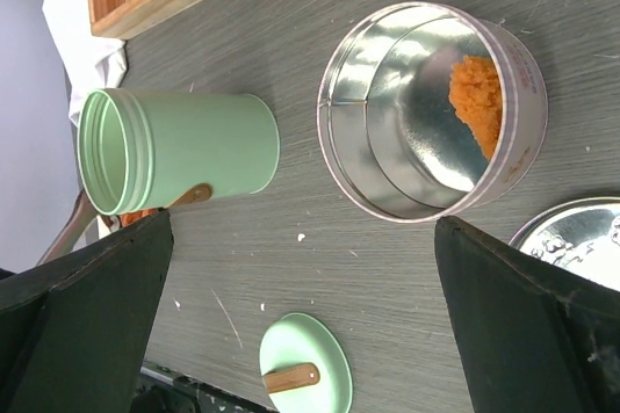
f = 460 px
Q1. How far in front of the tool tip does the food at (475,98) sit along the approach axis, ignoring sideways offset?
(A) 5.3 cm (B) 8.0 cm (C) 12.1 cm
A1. (C) 12.1 cm

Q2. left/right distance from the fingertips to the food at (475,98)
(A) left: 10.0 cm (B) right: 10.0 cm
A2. (B) right: 10.0 cm

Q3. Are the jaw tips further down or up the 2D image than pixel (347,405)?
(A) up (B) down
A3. (A) up

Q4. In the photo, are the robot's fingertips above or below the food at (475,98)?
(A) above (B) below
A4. (B) below

